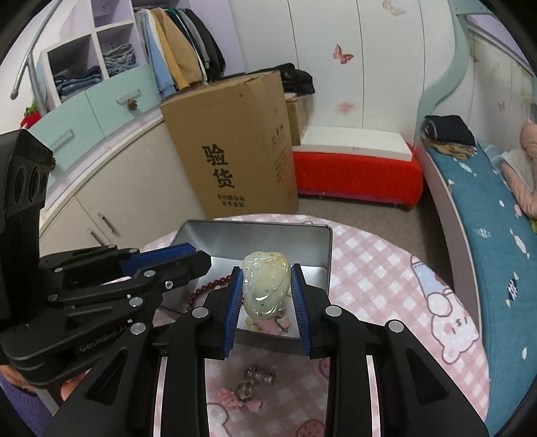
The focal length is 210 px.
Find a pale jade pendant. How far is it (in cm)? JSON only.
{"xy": [267, 284], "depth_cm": 13.1}
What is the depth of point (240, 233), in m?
0.20
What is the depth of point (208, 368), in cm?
16.0
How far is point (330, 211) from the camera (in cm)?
125.5
